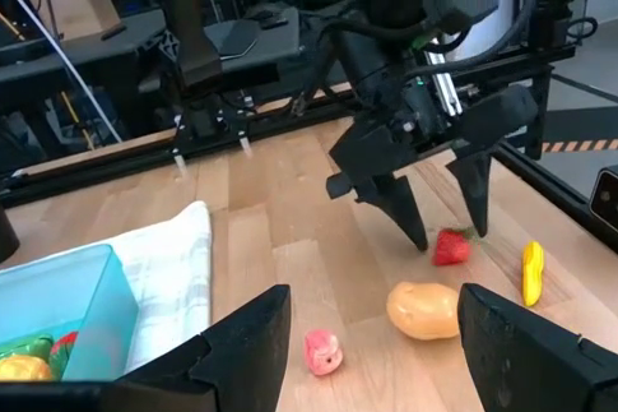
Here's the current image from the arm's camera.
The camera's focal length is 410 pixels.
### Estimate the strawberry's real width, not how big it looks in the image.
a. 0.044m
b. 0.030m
b.

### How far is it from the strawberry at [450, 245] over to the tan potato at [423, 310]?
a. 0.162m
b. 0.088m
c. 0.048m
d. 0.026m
b.

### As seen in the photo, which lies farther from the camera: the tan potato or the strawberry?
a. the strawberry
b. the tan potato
a.

